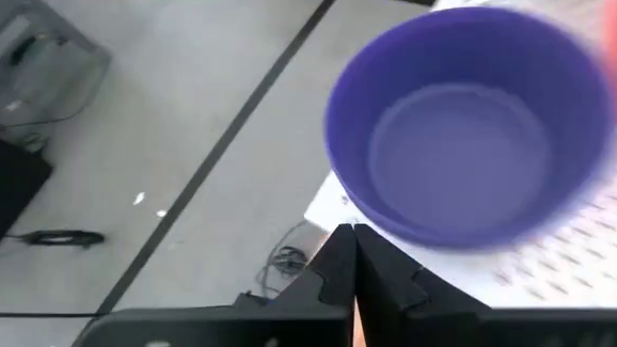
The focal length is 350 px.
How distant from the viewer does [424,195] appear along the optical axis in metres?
0.18

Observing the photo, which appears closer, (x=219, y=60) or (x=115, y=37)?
(x=219, y=60)

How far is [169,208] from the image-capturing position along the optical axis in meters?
1.57

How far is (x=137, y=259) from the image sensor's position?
151.6cm

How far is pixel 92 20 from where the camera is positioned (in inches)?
96.36

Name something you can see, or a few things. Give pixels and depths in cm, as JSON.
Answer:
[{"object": "blue mini bowl", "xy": [471, 126], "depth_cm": 18.8}]

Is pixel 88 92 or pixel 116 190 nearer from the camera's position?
pixel 116 190

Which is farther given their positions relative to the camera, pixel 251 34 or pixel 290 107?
pixel 251 34

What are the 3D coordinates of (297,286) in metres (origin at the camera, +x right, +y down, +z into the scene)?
(-0.002, 0.022, 0.066)

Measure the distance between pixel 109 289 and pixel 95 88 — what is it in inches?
49.54

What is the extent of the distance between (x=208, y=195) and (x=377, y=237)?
1.50 m

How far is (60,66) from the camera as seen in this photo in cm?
221.3

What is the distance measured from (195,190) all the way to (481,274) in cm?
150.8

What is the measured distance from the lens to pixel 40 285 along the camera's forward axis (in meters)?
1.65

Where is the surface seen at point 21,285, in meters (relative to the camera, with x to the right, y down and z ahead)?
(-1.372, 0.539, 1.689)

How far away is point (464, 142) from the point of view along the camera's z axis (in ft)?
0.61

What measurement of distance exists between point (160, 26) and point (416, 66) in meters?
2.34

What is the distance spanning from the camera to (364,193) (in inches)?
6.66
